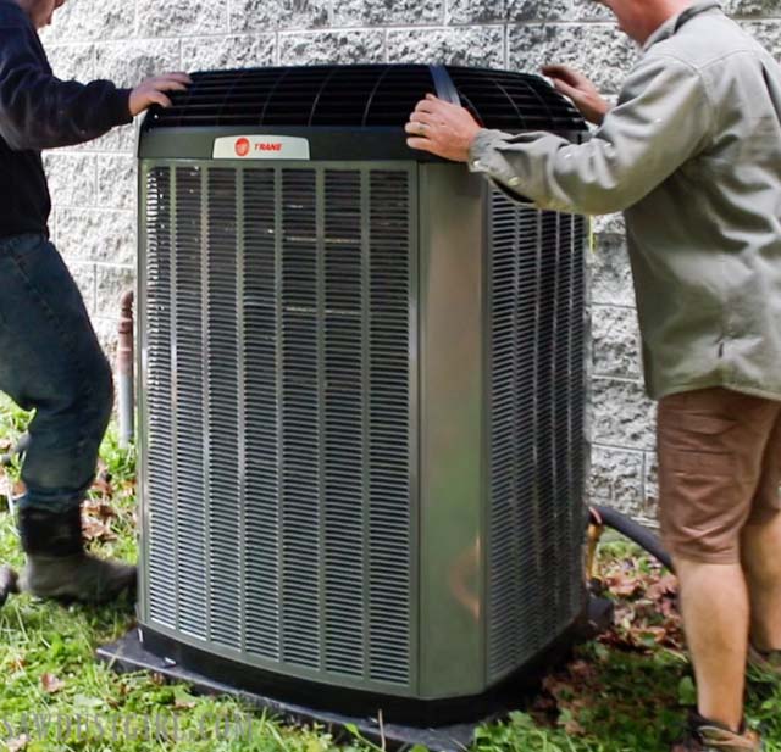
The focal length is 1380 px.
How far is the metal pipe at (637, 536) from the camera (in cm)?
426.2
